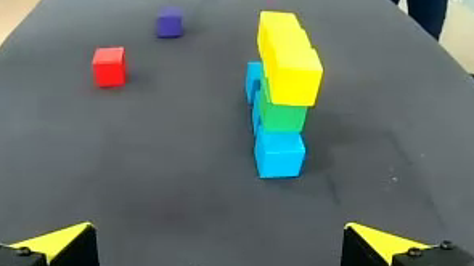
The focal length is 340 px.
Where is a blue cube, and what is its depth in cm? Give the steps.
Location: (280, 153)
Edges: (256, 153), (304, 153)
Size in pixels = 304 − 256 = 48 px
Physical size ≈ 3.5 cm
Distance from the camera = focal length × physical size ÷ size in pixels = 340 × 3.5 ÷ 48 = 24.8 cm
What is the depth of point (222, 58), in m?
0.388
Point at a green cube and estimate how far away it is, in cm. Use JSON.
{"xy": [277, 117], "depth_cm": 23.8}
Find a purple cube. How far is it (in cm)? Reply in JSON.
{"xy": [169, 21], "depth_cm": 40.9}
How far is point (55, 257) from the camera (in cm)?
7.4
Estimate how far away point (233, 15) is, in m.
0.489
